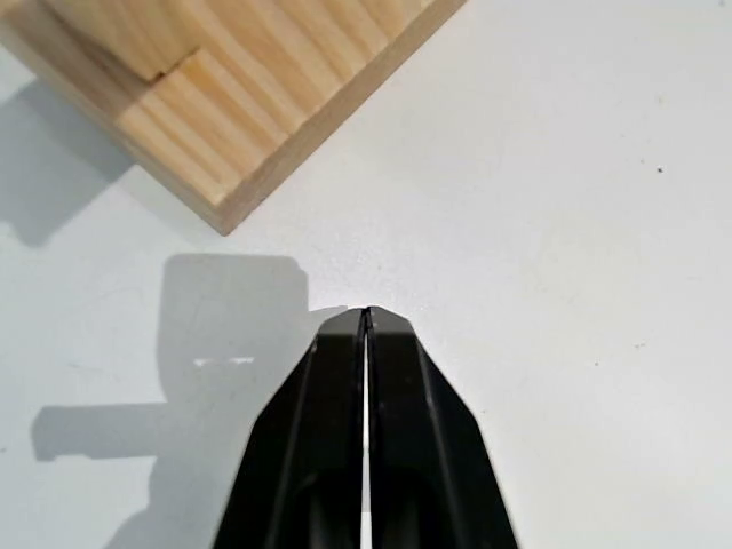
Given the spot at pixel (94, 113) and the spot at pixel (249, 447), return the one farther from the camera. Use a full sentence.
As for the spot at pixel (94, 113) and the spot at pixel (249, 447), the farther away is the spot at pixel (94, 113).
How do the spot at pixel (54, 430) and the spot at pixel (610, 388) compare, which is closer to the camera? Use a full sentence.
Comparing the spot at pixel (54, 430) and the spot at pixel (610, 388), the smaller distance from the camera belongs to the spot at pixel (54, 430).
How far back from the lens is the spot at pixel (249, 360)? Answer in inches. Use a full sentence.
The depth at the spot at pixel (249, 360) is 4.5 in.
The spot at pixel (335, 233) is how far from the camera? Answer in inches. Use a full sentence.
The spot at pixel (335, 233) has a depth from the camera of 4.8 in.
What distance is there between the spot at pixel (249, 360) and the spot at pixel (249, 447)? Answer in inches. Use a full sentence.
Between the spot at pixel (249, 360) and the spot at pixel (249, 447), the distance is 2.2 in.
Distance of the spot at pixel (113, 399) from the lens? Answer in inches. Use a full sentence.
The distance between the lens and the spot at pixel (113, 399) is 4.1 in.
